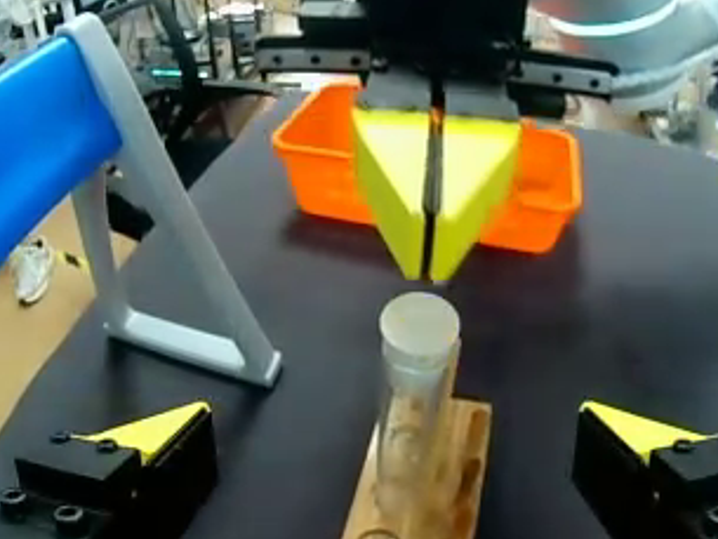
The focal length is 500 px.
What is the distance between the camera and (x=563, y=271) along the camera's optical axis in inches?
17.44

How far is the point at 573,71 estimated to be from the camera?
159mm

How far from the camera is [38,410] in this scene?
347 mm

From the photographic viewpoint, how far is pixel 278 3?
3951 mm

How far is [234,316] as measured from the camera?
0.33 meters

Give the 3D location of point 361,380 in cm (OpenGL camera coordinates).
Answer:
(0.1, -8.4, -37.3)

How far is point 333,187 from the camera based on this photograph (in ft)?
1.56

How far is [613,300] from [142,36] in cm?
318.3

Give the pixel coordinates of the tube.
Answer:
(415, 406)

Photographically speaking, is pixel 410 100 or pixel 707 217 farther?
pixel 707 217

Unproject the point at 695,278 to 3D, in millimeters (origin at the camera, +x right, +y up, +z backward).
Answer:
(338, -16, -424)

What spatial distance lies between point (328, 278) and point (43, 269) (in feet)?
5.07

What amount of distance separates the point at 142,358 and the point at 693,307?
500 mm

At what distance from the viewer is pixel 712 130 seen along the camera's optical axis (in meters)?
1.64

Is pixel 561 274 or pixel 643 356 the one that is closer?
pixel 643 356

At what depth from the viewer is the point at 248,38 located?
2.53 metres

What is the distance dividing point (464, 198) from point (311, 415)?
0.902 feet
